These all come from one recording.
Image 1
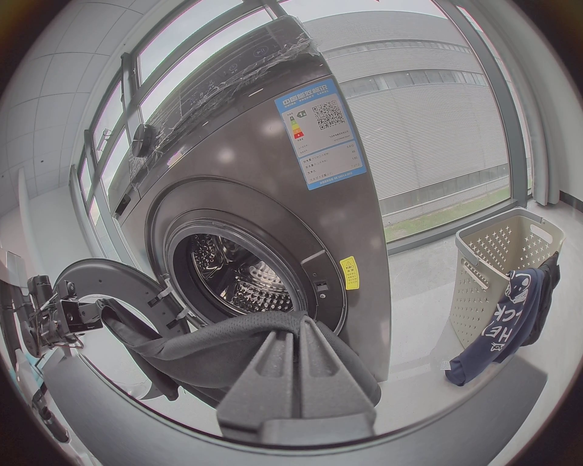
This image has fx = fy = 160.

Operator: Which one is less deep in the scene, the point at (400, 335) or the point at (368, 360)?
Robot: The point at (368, 360).
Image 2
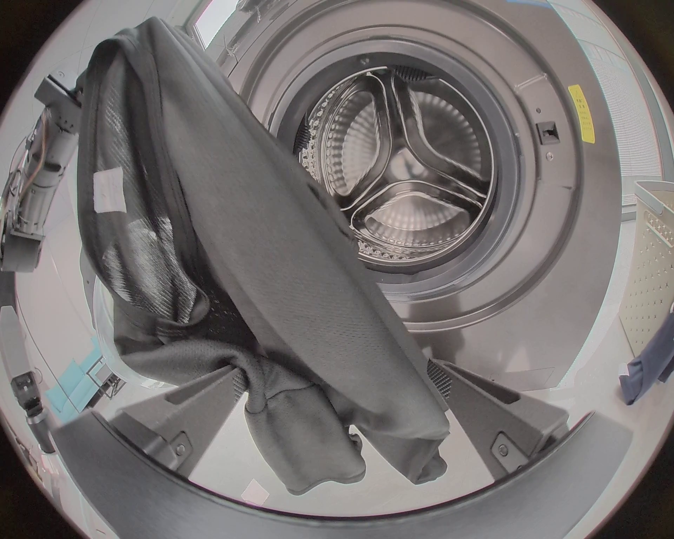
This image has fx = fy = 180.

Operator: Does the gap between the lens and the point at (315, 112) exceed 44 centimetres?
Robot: No.
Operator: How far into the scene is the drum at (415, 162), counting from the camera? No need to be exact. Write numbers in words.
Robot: Thirty-eight centimetres.
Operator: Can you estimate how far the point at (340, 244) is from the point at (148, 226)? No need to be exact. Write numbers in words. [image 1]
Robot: Thirty-eight centimetres.
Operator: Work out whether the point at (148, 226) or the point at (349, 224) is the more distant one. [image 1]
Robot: The point at (148, 226).
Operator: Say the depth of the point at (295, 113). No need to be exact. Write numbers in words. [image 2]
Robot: Nineteen centimetres.
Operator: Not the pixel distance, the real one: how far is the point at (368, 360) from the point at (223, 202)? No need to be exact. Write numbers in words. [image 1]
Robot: Forty-four centimetres.
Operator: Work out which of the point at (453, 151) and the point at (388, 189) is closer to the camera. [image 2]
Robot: The point at (453, 151).
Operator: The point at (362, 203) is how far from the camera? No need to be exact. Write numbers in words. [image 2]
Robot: Fifty-two centimetres.
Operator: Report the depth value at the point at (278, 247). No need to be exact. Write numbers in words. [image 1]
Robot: Twenty-two centimetres.
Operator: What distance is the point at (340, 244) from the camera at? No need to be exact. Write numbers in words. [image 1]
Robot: Nineteen centimetres.
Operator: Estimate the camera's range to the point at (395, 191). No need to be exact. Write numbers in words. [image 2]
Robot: Forty-five centimetres.
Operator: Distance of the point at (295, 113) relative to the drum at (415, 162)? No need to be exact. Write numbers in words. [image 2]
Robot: Thirty-one centimetres.
